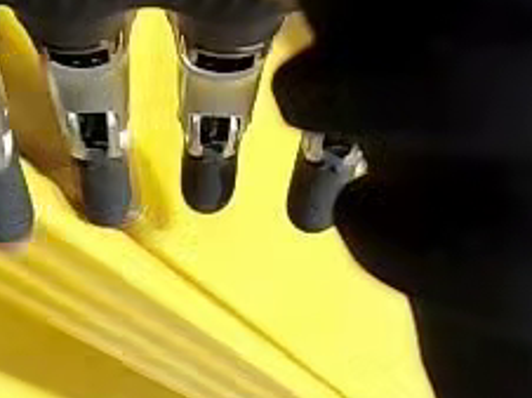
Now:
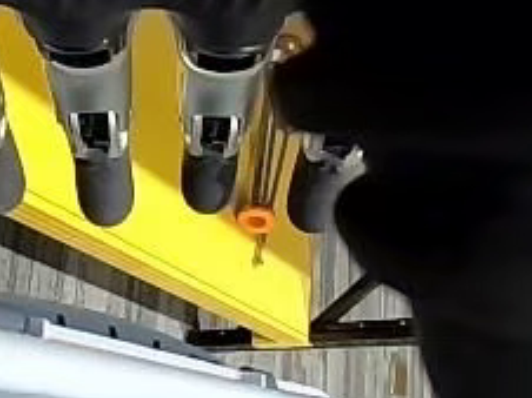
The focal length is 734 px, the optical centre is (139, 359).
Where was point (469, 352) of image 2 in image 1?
on the gripper
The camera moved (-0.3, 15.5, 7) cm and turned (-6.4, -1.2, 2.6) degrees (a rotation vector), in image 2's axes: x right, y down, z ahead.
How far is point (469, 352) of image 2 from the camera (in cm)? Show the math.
Same point in image 1: it moves with the camera, so can't triangulate
Depth by eye ≈ 6.0 cm
